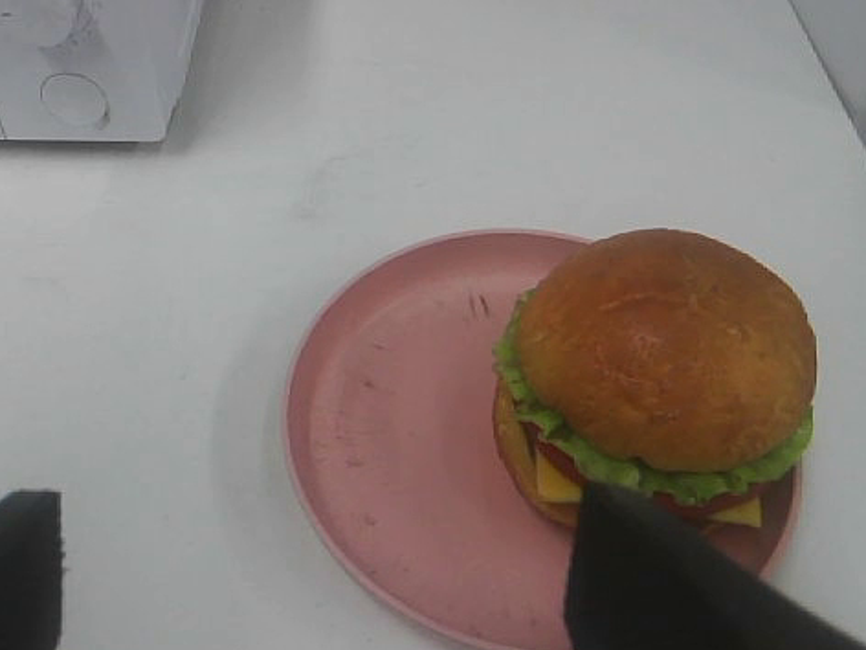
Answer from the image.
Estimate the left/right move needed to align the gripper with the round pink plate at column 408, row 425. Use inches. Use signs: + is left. -1.8
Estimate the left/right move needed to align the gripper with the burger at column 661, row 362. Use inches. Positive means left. -4.7
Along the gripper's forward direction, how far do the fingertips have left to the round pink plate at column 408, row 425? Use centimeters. 26.2
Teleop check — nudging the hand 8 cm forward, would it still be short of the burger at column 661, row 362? Yes.
